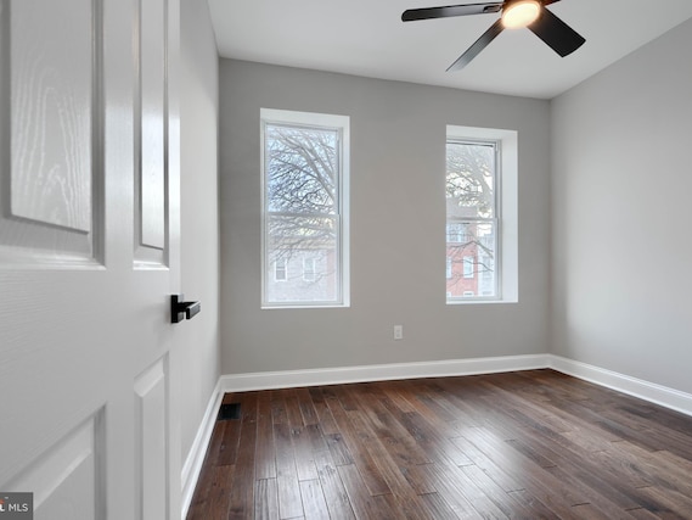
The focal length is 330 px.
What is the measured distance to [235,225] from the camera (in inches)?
110

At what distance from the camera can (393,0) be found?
2.15 metres

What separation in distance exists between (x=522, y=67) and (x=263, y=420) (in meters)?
3.56

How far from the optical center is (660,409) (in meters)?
2.48

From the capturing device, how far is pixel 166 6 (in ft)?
2.64

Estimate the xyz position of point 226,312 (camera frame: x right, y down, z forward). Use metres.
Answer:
(-1.01, 0.44, 2.76)

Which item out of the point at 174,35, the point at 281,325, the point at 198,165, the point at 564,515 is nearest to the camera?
the point at 174,35

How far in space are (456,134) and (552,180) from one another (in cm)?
113

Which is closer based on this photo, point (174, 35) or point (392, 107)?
point (174, 35)

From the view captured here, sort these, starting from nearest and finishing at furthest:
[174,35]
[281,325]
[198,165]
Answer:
[174,35], [198,165], [281,325]

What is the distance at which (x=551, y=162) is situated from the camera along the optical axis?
353 cm

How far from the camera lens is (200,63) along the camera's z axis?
185 cm

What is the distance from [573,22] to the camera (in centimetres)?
240

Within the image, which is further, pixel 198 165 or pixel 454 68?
pixel 454 68

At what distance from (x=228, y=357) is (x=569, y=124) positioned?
12.8ft

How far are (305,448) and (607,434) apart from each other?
6.20ft

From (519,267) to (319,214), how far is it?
2.15m

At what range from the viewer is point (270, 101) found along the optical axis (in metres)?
2.83

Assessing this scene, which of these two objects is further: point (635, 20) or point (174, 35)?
point (635, 20)

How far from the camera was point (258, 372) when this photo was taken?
110 inches

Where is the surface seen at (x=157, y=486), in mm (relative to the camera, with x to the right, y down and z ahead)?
(-406, 487, 700)

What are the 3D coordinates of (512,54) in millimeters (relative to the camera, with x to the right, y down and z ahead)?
(1367, -1690, 2747)

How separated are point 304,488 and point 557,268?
3191 mm
